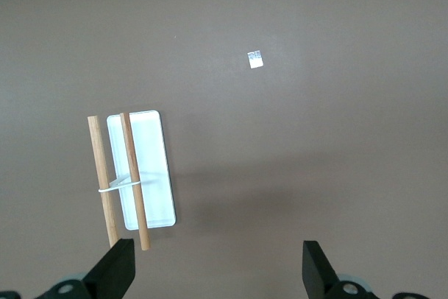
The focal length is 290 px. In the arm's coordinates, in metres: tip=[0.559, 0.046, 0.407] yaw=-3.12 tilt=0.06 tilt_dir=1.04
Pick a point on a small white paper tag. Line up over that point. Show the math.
Small white paper tag: pixel (255, 60)
Spot straight below the gripper: (239, 140)
Gap right in the image ~ 0.035 m
Gap up in the image ~ 0.154 m
Image right, in the arm's axes = (cos(yaw), sin(yaw)) = (cos(-3.12), sin(-3.12)) = (-1.000, -0.022)
Image up, in the arm's axes = (-sin(yaw), cos(yaw)) = (0.022, -1.000)
Move = gap right * image right + gap up * image up = 0.035 * (-1.000, -0.022) + 0.154 * (0.022, -1.000) = (-0.032, -0.155) m
New position = tip + move = (0.559, 0.046) + (-0.032, -0.155) = (0.527, -0.109) m
Distance to move = sqrt((-0.032)**2 + (-0.155)**2) = 0.158 m
Lined up already (within 0.02 m)? 0.158 >= 0.02, so no
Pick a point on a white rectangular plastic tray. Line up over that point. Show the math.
White rectangular plastic tray: pixel (146, 124)
Spot straight below the gripper: (239, 140)
Gap right in the image ~ -0.184 m
Gap up in the image ~ 0.038 m
Image right, in the arm's axes = (cos(yaw), sin(yaw)) = (cos(-3.12), sin(-3.12)) = (-1.000, -0.022)
Image up, in the arm's axes = (-sin(yaw), cos(yaw)) = (0.022, -1.000)
Move = gap right * image right + gap up * image up = -0.184 * (-1.000, -0.022) + 0.038 * (0.022, -1.000) = (0.185, -0.034) m
New position = tip + move = (0.559, 0.046) + (0.185, -0.034) = (0.744, 0.012) m
Distance to move = sqrt(0.185**2 + (-0.034)**2) = 0.188 m
Lined up already (within 0.02 m)? 0.188 >= 0.02, so no
